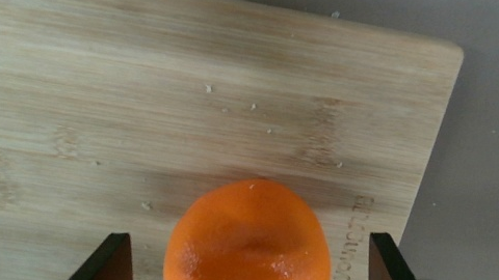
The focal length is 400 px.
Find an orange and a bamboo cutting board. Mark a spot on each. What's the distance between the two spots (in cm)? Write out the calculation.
Orange: pixel (246, 269), depth ≈ 16.2 cm
Bamboo cutting board: pixel (114, 100), depth ≈ 19.3 cm
Offset across the image ≈ 9.4 cm
Depth offset = 19.3 - 16.2 = 3.1 cm
Distance = √(offset across the image² + depth offset²) = √(9.4² + 3.1²) = 9.9 cm
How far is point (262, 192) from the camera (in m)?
0.19
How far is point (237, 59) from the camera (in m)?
0.19
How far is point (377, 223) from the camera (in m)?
0.21
